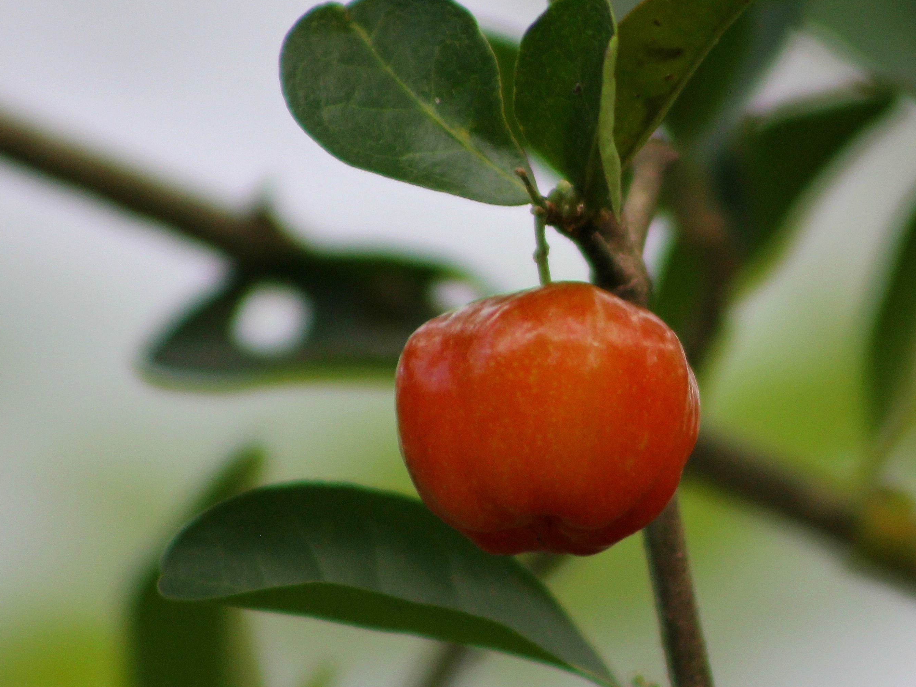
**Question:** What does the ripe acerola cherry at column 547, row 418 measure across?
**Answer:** 2.1cm

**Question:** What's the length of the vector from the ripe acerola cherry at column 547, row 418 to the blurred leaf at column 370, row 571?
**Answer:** 2.3cm

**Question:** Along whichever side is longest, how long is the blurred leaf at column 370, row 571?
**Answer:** 3.5cm

